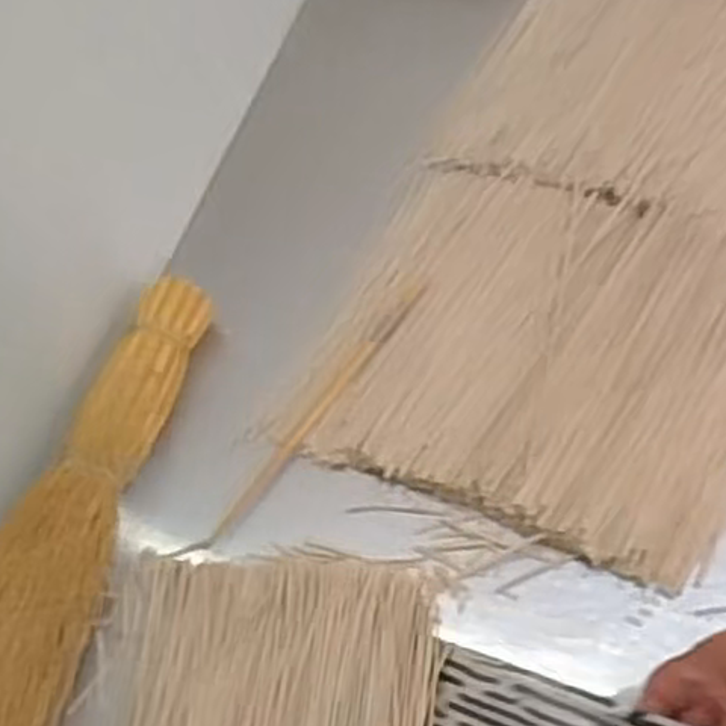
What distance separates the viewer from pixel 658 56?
32.76 inches

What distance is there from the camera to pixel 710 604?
0.644m

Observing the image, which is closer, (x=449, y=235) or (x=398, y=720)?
(x=398, y=720)

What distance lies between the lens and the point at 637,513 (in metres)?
0.661

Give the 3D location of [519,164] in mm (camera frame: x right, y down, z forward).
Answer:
(114, -145, 801)

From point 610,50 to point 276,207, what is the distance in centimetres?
28.4

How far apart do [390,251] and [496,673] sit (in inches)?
12.28

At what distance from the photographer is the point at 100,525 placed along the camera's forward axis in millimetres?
664

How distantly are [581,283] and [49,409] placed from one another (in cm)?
36.0

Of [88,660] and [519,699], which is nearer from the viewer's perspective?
[519,699]

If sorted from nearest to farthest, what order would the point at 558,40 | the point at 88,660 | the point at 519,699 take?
the point at 519,699 → the point at 88,660 → the point at 558,40

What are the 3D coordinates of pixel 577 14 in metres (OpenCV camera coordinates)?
(0.169, -0.275, 0.872)

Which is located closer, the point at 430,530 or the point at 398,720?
the point at 398,720

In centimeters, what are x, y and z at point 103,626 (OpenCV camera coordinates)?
(-15.9, 16.2, 66.9)

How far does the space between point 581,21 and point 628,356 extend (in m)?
0.305

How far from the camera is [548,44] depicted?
0.864 meters

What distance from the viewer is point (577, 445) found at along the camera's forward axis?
682mm

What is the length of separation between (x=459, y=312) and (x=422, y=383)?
0.061 metres

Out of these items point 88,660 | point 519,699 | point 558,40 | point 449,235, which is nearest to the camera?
point 519,699

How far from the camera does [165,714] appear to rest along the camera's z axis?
2.041ft

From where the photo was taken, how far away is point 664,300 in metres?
0.731

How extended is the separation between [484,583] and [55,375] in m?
0.308

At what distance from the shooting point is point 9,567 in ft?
2.063
